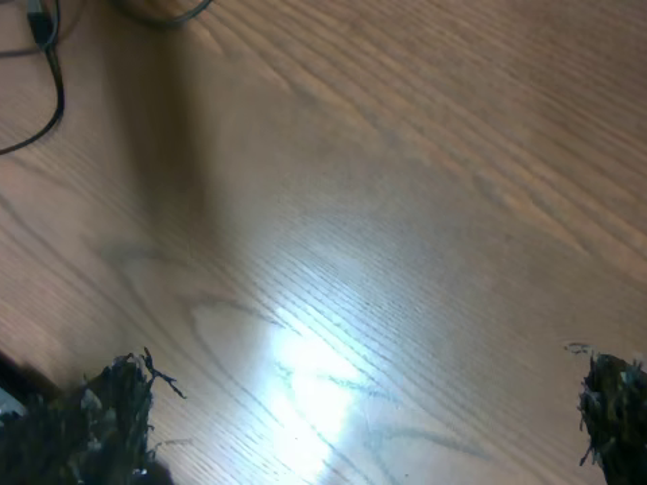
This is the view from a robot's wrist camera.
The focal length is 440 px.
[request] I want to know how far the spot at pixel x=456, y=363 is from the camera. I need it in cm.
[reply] 34.9 cm
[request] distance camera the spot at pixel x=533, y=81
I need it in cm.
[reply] 31.8 cm
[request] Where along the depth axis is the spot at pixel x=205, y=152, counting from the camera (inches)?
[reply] 15.8 in
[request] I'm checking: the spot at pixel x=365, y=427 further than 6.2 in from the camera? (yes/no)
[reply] yes
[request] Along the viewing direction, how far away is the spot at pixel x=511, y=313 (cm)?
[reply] 33.4 cm
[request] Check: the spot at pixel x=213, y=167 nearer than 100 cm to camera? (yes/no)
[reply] yes
